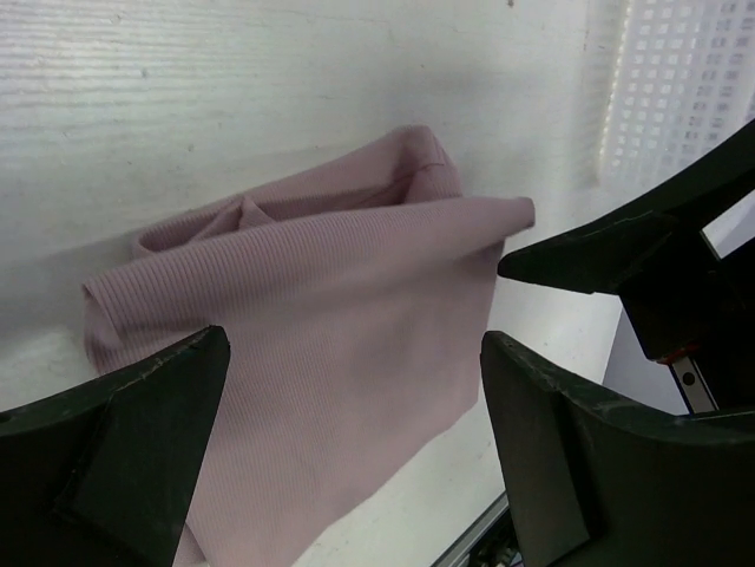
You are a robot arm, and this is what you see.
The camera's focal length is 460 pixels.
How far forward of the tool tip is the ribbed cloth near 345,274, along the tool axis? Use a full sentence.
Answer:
Only counting the approach direction, the ribbed cloth near 345,274 is forward of the fingertip plane by 0.035 m.
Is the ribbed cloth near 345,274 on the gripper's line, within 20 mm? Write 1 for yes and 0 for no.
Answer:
1
